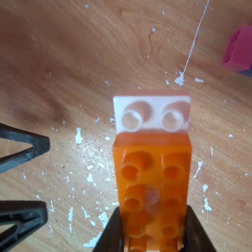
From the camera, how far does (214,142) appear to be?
183 mm

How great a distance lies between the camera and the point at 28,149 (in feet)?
0.639

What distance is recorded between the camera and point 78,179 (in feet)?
0.787

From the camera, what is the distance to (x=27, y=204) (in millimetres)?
120

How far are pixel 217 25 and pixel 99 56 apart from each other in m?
0.135

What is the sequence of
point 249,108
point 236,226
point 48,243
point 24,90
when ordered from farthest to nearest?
point 48,243
point 24,90
point 236,226
point 249,108

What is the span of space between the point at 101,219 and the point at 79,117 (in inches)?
5.12

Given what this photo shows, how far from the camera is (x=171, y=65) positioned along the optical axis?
0.181 meters

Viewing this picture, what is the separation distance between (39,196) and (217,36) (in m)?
0.295

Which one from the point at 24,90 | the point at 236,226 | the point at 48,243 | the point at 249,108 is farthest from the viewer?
the point at 48,243

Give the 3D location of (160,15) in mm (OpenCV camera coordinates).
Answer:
(38, -112, 175)

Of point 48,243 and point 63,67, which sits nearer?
point 63,67

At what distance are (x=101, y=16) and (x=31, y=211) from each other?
0.601ft

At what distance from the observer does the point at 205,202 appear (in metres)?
0.198

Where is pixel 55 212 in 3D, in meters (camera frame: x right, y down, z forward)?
(-0.094, 0.111, 0.259)

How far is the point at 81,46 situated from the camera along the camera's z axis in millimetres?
206

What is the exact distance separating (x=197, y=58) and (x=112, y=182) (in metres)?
0.175

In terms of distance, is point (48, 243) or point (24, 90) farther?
point (48, 243)

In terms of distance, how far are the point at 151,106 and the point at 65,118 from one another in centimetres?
17.8

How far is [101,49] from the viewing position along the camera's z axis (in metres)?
0.200

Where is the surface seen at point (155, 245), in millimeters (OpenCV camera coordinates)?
(15, 56, 86)

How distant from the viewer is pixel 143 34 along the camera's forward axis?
18.4cm
